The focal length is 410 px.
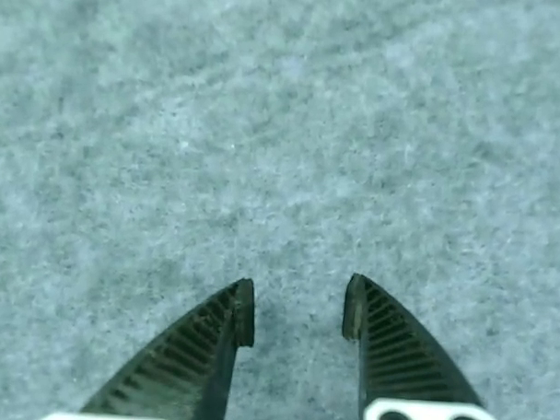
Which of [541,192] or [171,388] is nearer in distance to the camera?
[171,388]

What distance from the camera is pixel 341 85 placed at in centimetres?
12.5

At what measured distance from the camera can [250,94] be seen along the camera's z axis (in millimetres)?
128

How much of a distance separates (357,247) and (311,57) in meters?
0.06

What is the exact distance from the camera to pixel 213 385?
0.276 ft

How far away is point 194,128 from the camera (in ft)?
0.42

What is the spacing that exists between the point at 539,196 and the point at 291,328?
3.32 inches

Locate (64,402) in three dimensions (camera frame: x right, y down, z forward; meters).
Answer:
(-0.070, 0.063, 0.137)

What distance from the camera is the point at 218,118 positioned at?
129 millimetres

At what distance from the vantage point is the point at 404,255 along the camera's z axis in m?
0.13

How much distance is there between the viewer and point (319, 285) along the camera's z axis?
0.13 metres

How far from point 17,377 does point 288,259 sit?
9.8 cm

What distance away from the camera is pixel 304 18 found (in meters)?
0.12

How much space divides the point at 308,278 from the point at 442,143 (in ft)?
0.19

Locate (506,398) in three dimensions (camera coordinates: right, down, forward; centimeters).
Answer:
(6.9, 5.7, 12.6)

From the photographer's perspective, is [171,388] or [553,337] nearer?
[171,388]

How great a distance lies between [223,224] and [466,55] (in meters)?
0.09

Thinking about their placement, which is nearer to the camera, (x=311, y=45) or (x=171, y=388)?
(x=171, y=388)

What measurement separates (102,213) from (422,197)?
0.326 ft

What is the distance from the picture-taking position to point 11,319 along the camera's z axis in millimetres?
137

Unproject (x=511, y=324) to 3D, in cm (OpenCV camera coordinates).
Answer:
(7.0, 3.5, 12.5)
